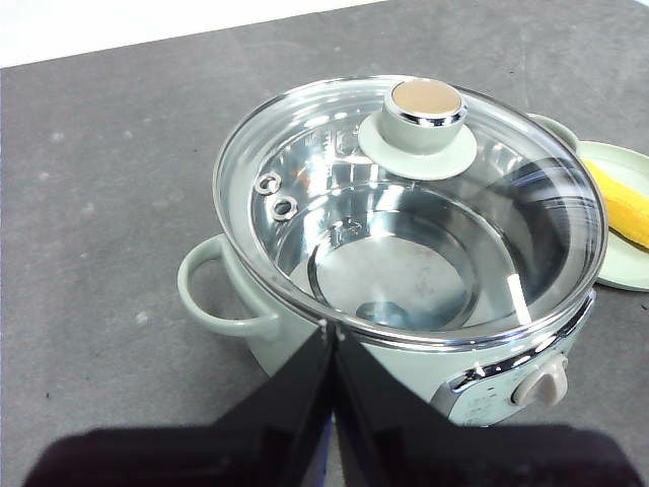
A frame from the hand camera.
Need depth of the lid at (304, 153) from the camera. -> 340 mm
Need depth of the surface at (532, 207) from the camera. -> 315 mm
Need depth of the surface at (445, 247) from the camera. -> 370 mm
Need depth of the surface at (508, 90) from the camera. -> 622 mm
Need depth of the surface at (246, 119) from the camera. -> 320 mm
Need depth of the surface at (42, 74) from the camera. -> 636 mm
